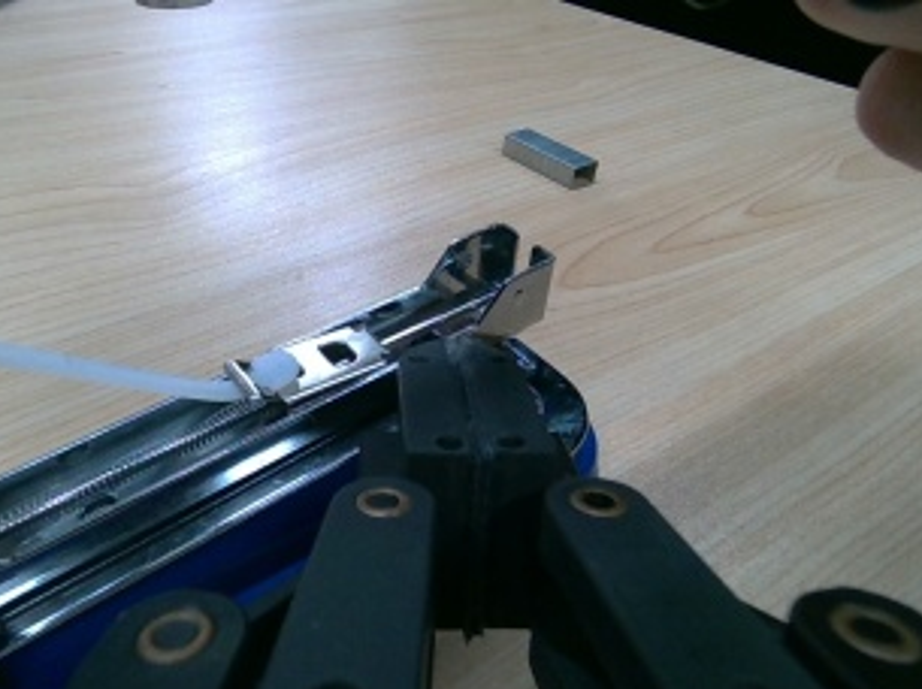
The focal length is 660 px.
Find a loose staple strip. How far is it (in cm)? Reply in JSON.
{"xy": [551, 155], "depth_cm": 23.5}
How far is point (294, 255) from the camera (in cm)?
19.2
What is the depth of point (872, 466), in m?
0.136
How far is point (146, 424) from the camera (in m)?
0.084
